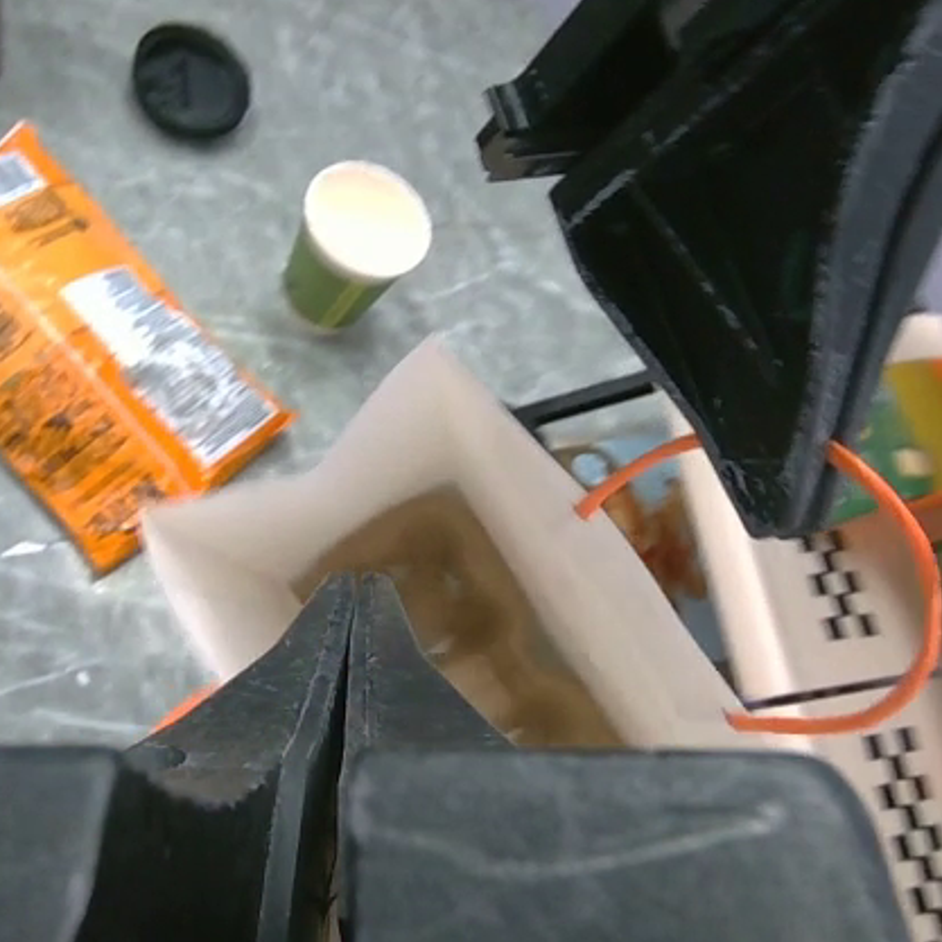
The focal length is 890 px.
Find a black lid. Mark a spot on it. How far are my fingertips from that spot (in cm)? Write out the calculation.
Where the fingertips would meet: at (357, 595), depth ≈ 14.9 cm
Black lid: at (188, 77), depth ≈ 69.6 cm
Ahead = object depth - fingertip depth = 69.6 - 14.9 = 54.7 cm
Right of the fingertips ≈ -15.3 cm
Down from the fingertips ≈ -33.9 cm
Straight-line distance = √(ahead² + right² + down²) = √(54.7² + (-15.3)² + (-33.9)²) = 66.1 cm
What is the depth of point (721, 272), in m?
0.173
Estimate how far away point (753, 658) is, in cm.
45.0
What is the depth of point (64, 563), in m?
0.552
